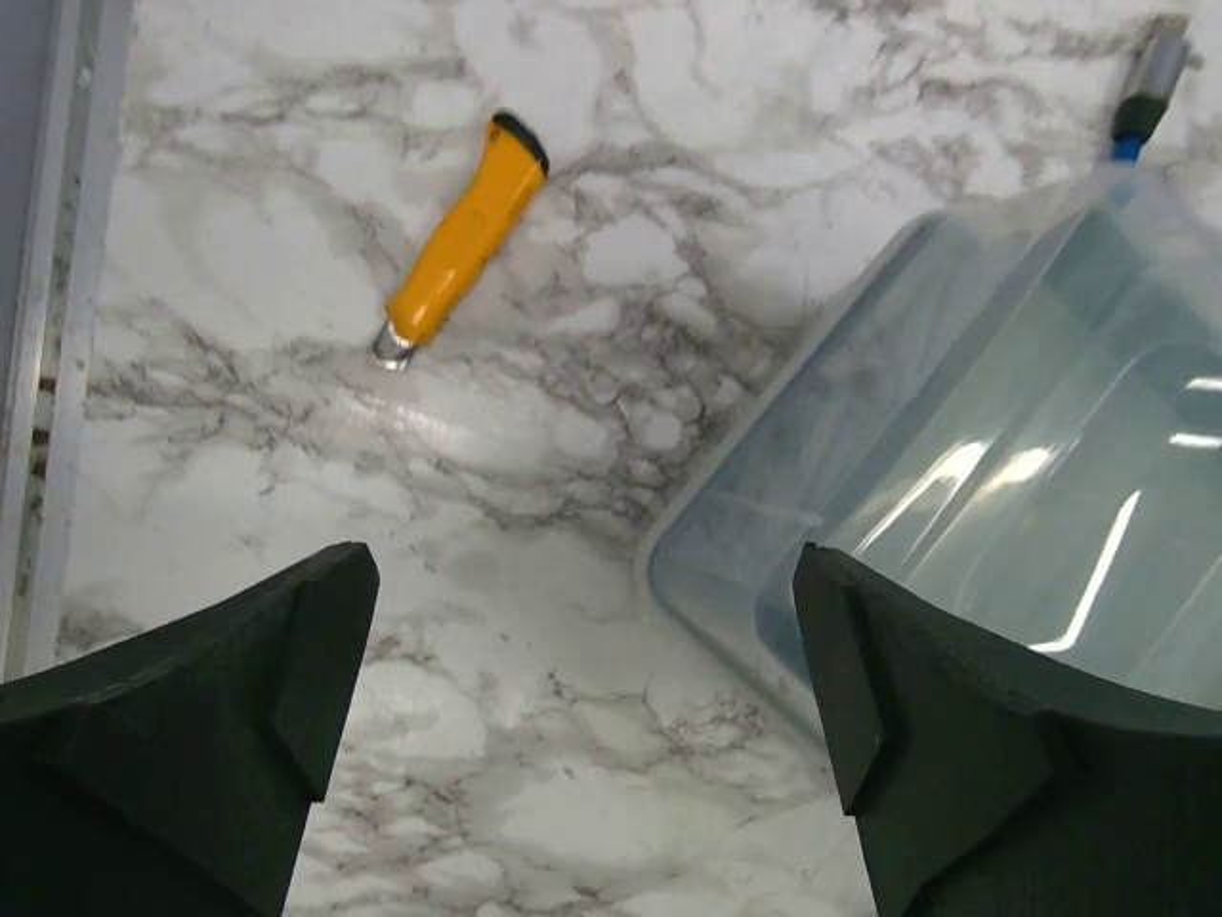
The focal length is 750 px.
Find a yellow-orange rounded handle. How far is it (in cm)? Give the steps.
Pixel: (510, 172)
Endpoints: (408, 343), (528, 130)
Apparent size = √((528 - 408)² + (343 - 130)²) = 244 px
Actual size ≈ 12.3 cm
Depth = focal length × actual size / apparent size = 750 × 12.3 / 244 = 37.8 cm
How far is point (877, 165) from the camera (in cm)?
43.5
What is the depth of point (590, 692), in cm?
41.0
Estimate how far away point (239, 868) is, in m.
0.098
